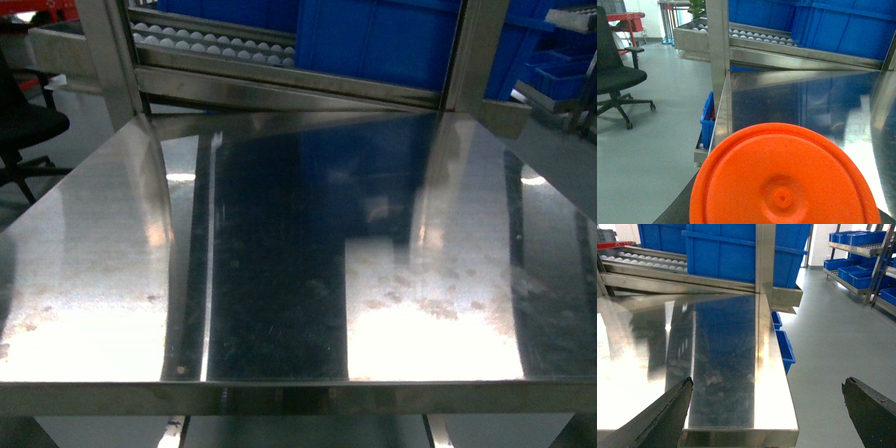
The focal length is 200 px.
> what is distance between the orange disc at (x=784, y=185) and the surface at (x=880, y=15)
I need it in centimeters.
about 86.2 centimetres
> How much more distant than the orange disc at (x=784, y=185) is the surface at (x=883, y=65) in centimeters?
about 67.6 centimetres
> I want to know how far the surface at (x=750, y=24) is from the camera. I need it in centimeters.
about 116.4 centimetres
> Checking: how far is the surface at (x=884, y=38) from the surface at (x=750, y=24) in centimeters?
about 68.4 centimetres
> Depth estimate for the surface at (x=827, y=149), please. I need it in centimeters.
about 6.5 centimetres
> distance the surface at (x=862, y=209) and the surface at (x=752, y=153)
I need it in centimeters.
about 3.8 centimetres
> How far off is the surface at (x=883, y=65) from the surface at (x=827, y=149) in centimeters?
about 84.8 centimetres
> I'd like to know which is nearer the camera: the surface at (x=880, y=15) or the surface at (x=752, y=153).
the surface at (x=752, y=153)
